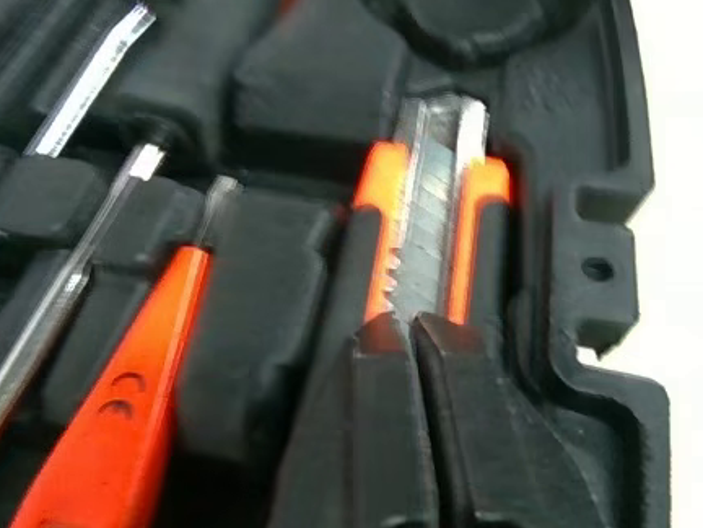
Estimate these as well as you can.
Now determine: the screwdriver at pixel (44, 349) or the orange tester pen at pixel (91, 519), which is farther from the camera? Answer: The screwdriver
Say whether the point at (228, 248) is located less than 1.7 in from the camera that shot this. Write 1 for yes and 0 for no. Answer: 0
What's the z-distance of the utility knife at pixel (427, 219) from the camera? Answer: 119 mm
